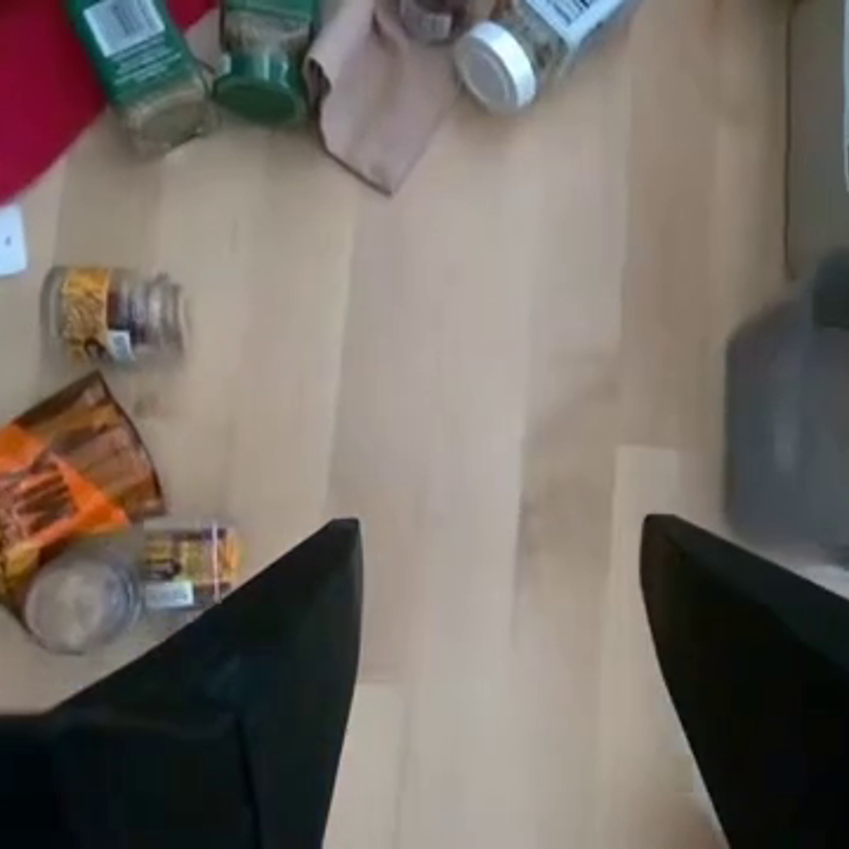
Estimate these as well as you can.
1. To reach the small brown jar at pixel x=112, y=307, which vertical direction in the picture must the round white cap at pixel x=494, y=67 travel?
down
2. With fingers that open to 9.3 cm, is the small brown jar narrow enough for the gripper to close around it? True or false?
True
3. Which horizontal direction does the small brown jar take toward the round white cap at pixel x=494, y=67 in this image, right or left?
right
